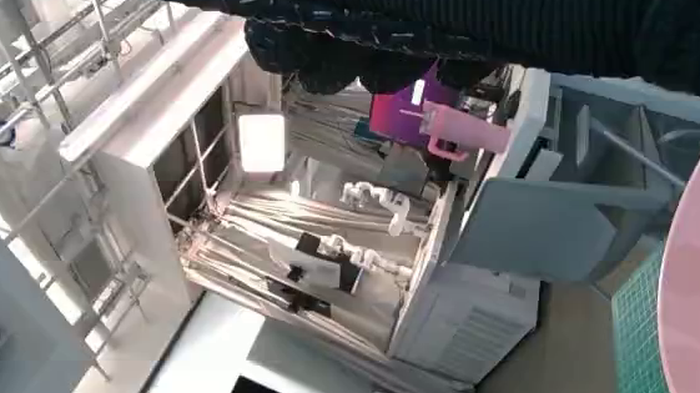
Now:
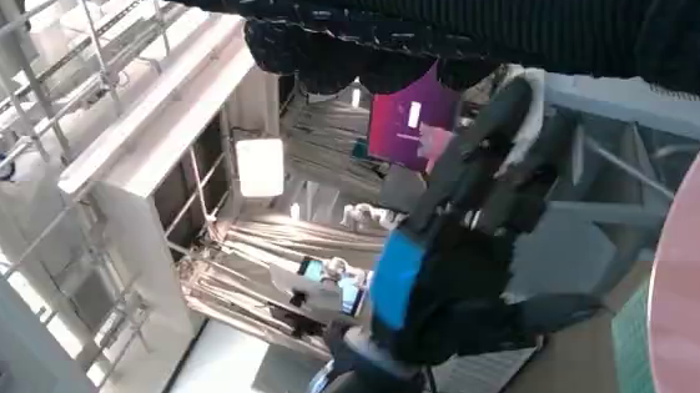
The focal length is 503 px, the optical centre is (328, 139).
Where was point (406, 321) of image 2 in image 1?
moved
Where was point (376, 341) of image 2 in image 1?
moved
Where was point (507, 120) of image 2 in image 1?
moved
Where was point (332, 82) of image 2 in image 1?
on the gripper
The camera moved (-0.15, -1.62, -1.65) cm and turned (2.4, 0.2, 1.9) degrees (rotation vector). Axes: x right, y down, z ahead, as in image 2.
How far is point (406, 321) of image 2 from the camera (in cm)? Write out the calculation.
Same point in image 1: it moved, so can't triangulate
Estimated depth ~ 26.0 cm
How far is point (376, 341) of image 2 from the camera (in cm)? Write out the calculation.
Same point in image 1: it moved, so can't triangulate
Estimated depth ~ 27.8 cm
